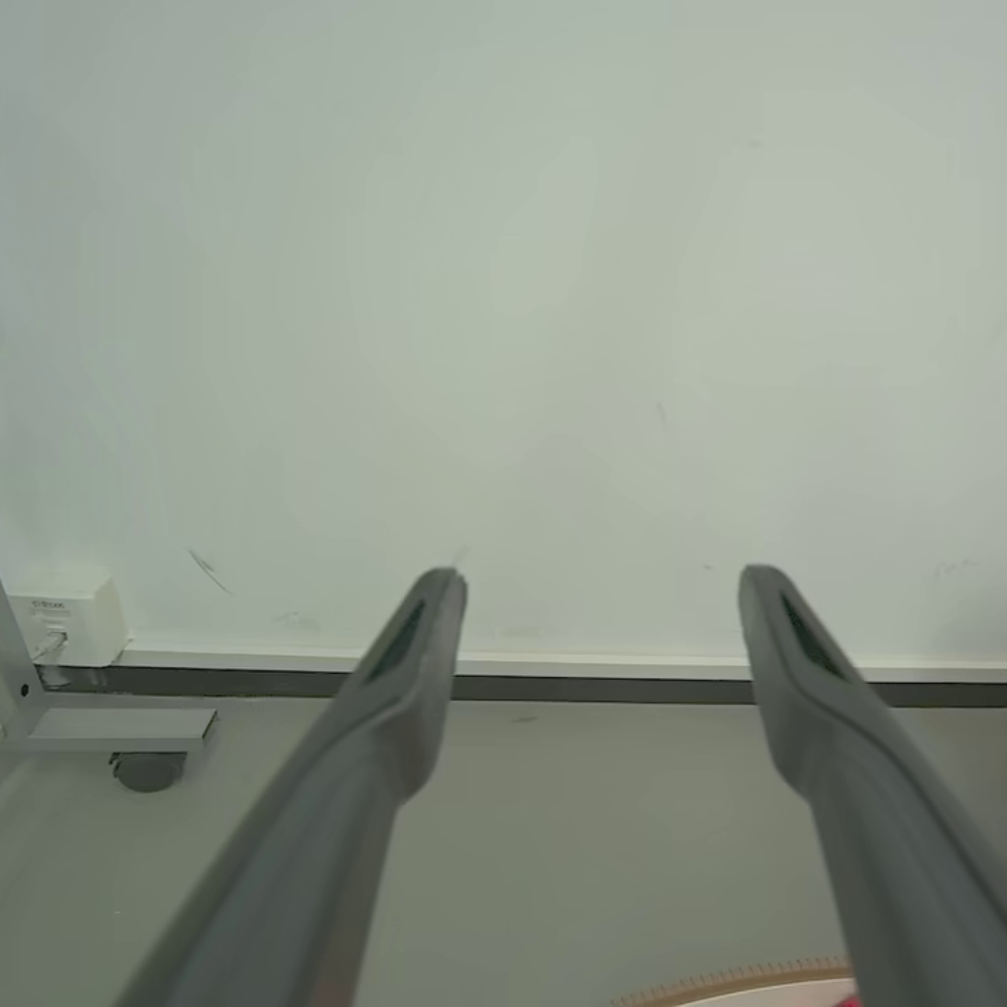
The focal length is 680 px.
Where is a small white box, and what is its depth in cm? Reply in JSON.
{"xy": [65, 606], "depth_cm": 67.2}
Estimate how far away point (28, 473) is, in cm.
65.4
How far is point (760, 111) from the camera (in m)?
0.548
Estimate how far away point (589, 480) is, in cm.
69.4
